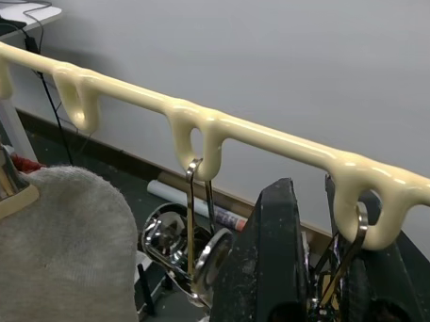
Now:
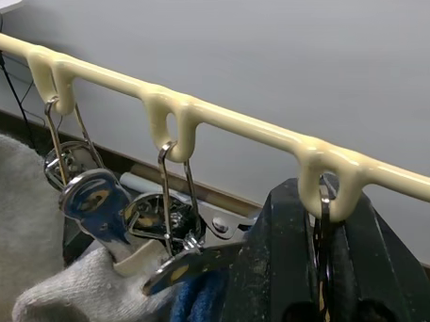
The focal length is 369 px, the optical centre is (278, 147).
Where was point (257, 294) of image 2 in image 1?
on the gripper
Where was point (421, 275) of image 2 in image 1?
on the gripper
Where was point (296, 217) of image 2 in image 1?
on the gripper
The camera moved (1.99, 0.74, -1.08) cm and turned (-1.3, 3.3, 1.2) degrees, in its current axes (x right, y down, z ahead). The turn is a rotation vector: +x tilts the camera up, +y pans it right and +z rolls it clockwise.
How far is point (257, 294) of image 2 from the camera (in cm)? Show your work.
Same point in image 1: it moves with the camera, so can't triangulate
Estimated depth: about 6.1 cm
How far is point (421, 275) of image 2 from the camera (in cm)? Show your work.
Same point in image 1: it moves with the camera, so can't triangulate
Estimated depth: about 6.6 cm
